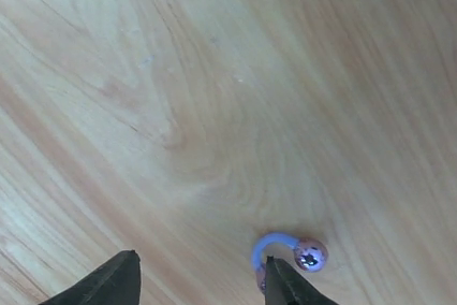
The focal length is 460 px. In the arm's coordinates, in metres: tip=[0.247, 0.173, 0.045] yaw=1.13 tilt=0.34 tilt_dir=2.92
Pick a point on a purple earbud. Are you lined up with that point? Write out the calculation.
Purple earbud: at (309, 252)
Going straight down, the gripper lands at: (210, 209)
Gap right in the image ≈ 0.039 m
Gap up in the image ≈ -0.017 m
Image right, in the arm's axes = (cos(yaw), sin(yaw)) = (cos(1.13), sin(1.13)) = (0.427, 0.904)
Image up, in the arm's axes = (-sin(yaw), cos(yaw)) = (-0.904, 0.427)
Move = gap right × image right + gap up × image up = 0.039 × (0.427, 0.904) + (-0.017) × (-0.904, 0.427) = (0.032, 0.028) m
Target = tip + move = (0.247, 0.173) + (0.032, 0.028) = (0.279, 0.201) m
Length of the move = √(0.032² + 0.028²) = 0.043 m
Lined up (within 0.02 m)? 0.043 ≥ 0.02, so no
